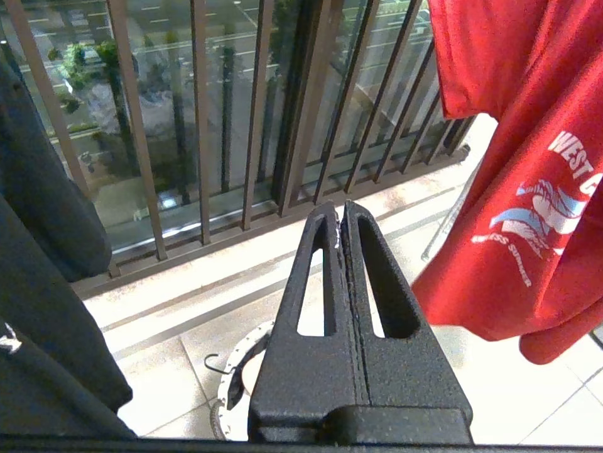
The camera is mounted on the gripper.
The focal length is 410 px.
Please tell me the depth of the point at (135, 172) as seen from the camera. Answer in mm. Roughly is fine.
871
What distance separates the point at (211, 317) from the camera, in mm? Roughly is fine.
1266
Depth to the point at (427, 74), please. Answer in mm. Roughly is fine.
1119
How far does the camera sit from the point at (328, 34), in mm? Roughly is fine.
843
